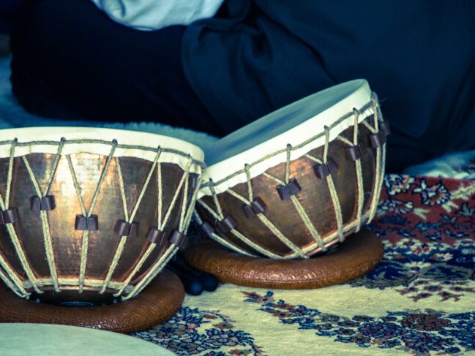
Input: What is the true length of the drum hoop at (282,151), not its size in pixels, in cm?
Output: 24.4 cm
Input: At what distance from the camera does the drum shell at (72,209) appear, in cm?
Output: 127.9 cm
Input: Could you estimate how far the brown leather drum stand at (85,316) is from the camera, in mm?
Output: 1314 mm
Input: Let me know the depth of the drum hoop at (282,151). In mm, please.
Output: 1402 mm
